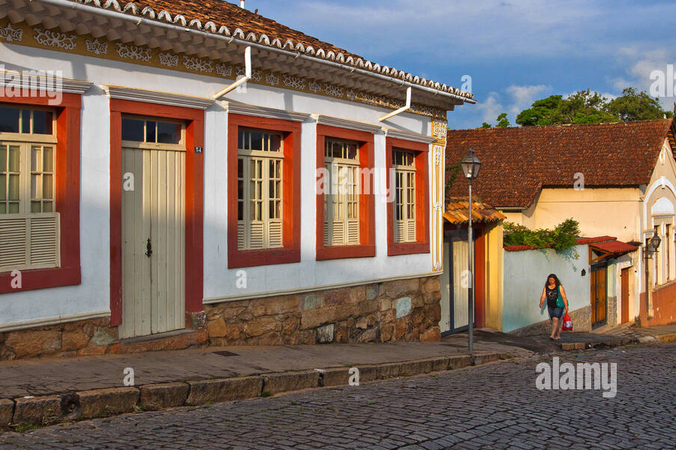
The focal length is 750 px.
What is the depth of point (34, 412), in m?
5.723
